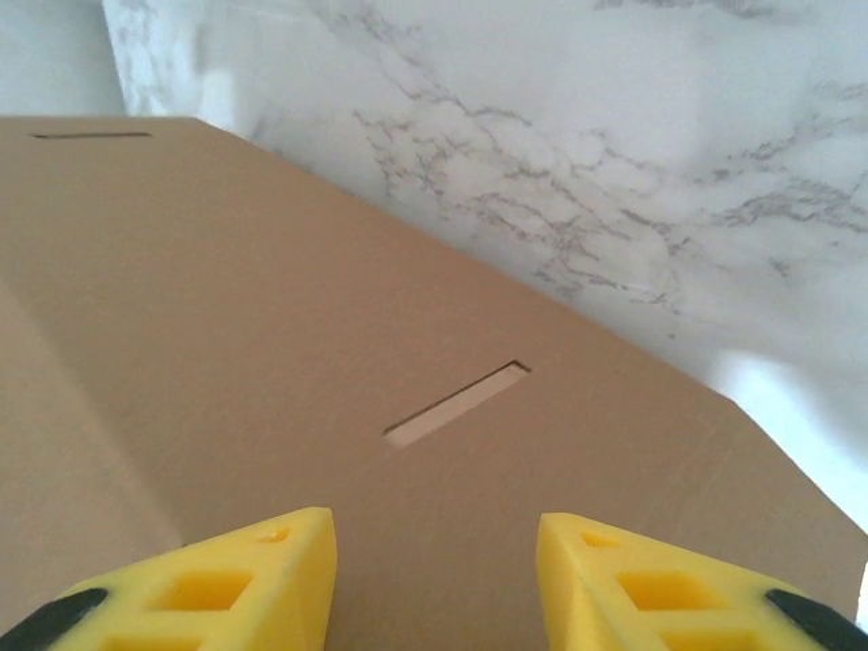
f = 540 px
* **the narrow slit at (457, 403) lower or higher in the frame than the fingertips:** Higher.
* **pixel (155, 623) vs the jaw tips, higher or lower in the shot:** Lower.
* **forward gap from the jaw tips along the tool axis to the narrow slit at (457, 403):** 6.6 cm.
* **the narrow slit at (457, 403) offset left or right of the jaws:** 0.6 cm to the right.
